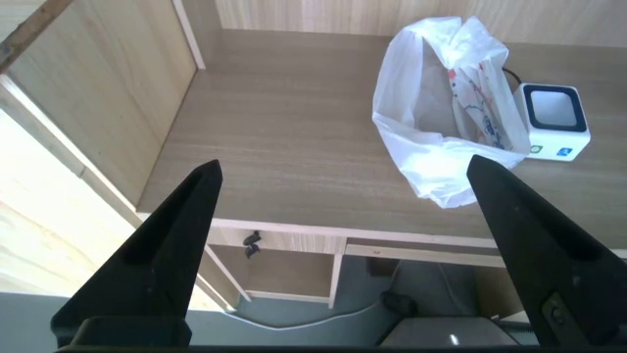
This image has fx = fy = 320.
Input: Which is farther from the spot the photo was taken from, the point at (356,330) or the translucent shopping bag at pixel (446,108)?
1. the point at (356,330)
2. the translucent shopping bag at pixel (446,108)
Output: 1.
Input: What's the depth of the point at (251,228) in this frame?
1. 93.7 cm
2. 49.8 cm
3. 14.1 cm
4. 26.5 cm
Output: 2.
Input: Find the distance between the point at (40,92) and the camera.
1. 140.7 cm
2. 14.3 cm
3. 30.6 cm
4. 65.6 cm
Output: 3.
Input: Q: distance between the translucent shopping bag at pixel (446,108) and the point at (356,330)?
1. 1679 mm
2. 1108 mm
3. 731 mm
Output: 3.
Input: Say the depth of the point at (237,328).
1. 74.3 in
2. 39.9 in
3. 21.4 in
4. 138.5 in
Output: 2.
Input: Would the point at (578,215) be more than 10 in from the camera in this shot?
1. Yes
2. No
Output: 1.
